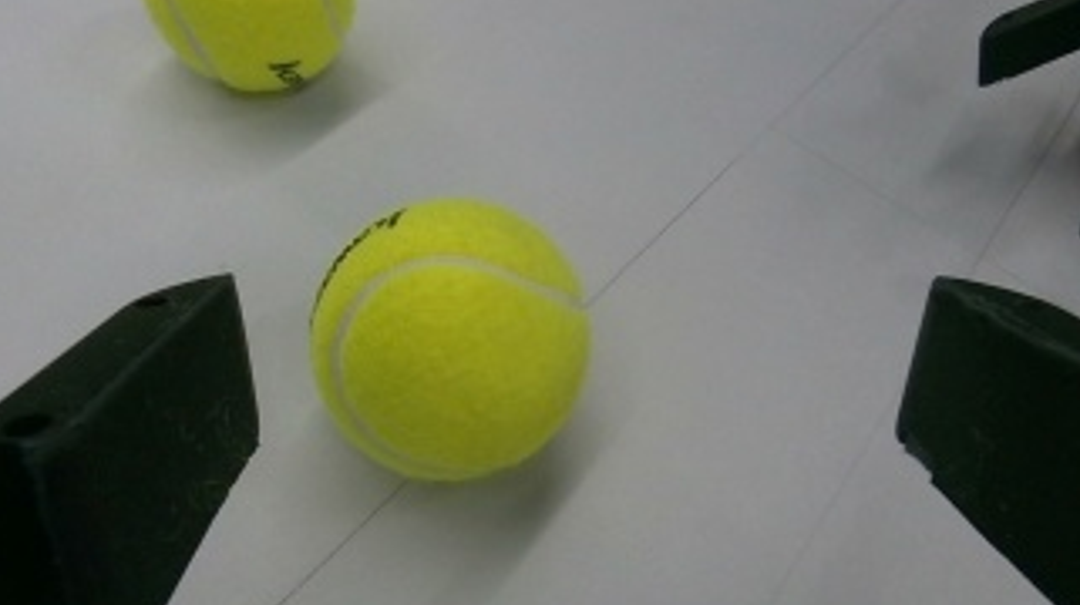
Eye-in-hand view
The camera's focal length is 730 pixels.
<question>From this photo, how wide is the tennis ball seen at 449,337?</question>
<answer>2.4 in</answer>
